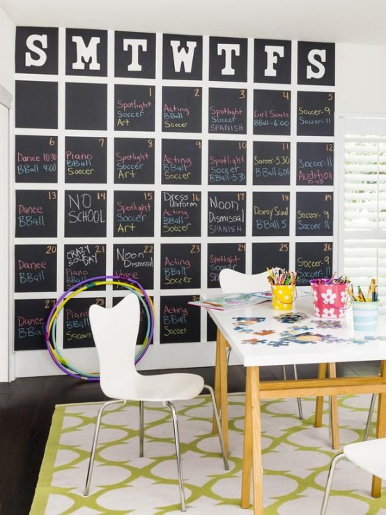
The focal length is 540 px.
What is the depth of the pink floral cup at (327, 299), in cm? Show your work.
Edge pixels: (330, 278), (330, 320)
Physical size ≈ 17.9 cm
Size in the image = 320 − 278 = 42 px
Distance from the camera = focal length × physical size / size in the image = 540 × 17.9 / 42 = 230.1 cm
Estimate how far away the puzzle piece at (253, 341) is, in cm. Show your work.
Edge pixels: (241, 341), (267, 340)
Physical size ≈ 9.3 cm
Size in the image = √((267 − 241)² + (341 − 340)²) = 26 px
Distance from the camera = focal length × physical size / size in the image = 540 × 9.3 / 26 = 193.2 cm
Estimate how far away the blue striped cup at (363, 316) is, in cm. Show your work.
Edge pixels: (365, 302), (365, 332)
Physical size ≈ 11.8 cm
Size in the image = 332 − 302 = 30 px
Distance from the camera = focal length × physical size / size in the image = 540 × 11.8 / 30 = 212.4 cm
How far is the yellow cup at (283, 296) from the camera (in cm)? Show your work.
Edge pixels: (283, 285), (283, 311)
Physical size ≈ 12.7 cm
Size in the image = 311 − 285 = 26 px
Distance from the camera = focal length × physical size / size in the image = 540 × 12.7 / 26 = 263.8 cm
